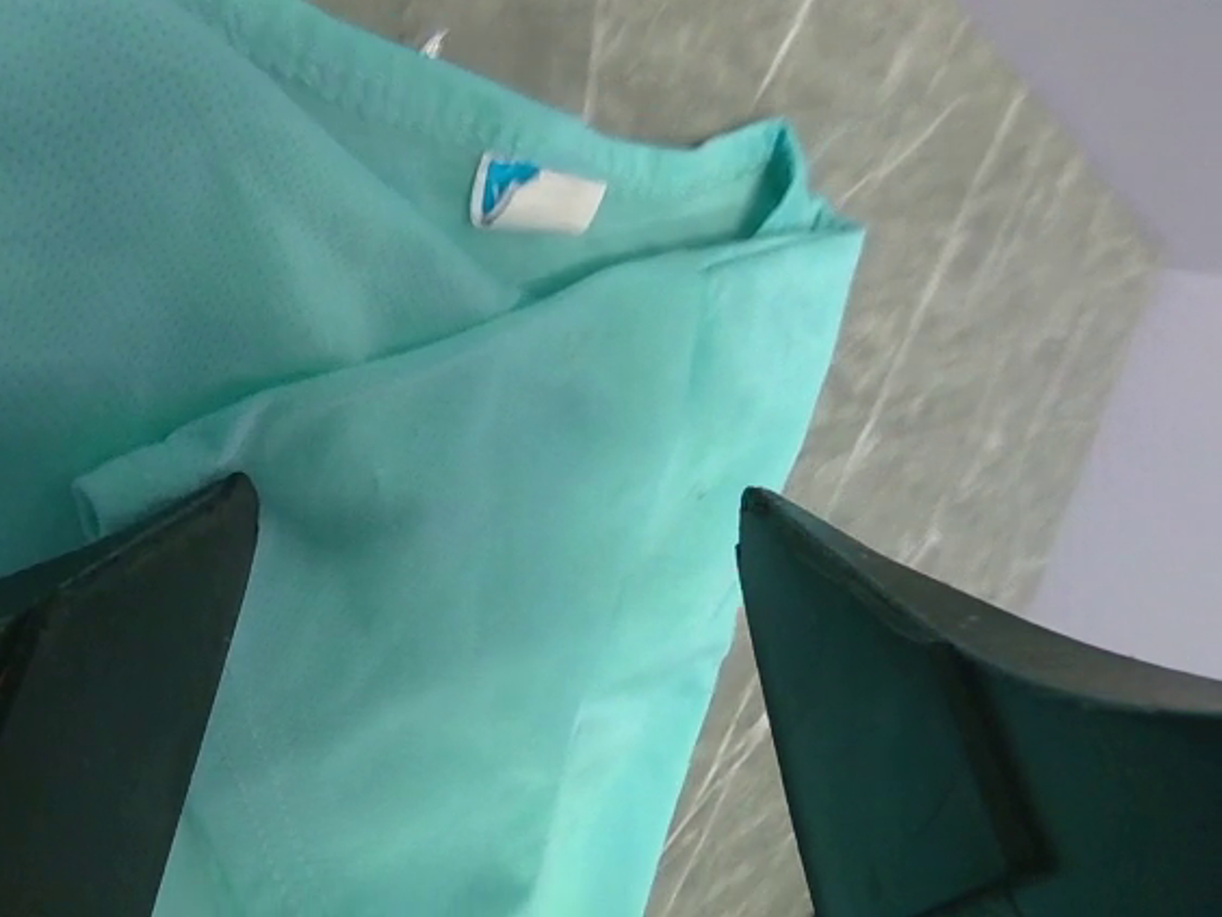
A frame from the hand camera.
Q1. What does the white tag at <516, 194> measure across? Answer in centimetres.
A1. Roughly 1.2 centimeters

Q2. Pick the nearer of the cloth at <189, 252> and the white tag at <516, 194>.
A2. The cloth

